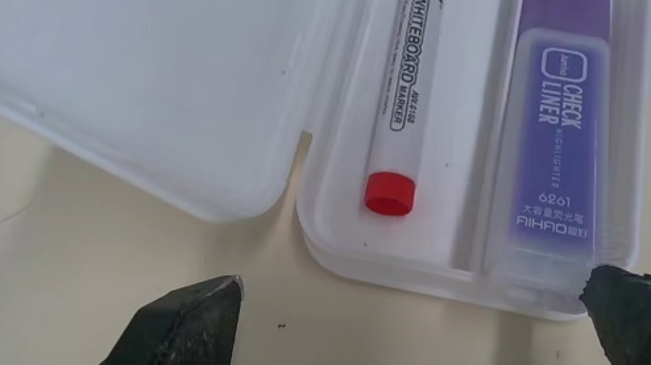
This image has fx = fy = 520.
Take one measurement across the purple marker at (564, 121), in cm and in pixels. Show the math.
Physical size ~ 2.6 cm
Edge pixels: (507, 113), (608, 128)
Size in the image = sqrt((608 - 507)**2 + (128 - 113)**2) = 102 px
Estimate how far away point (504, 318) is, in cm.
13.5
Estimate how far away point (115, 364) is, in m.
0.067
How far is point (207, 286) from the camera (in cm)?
9.1
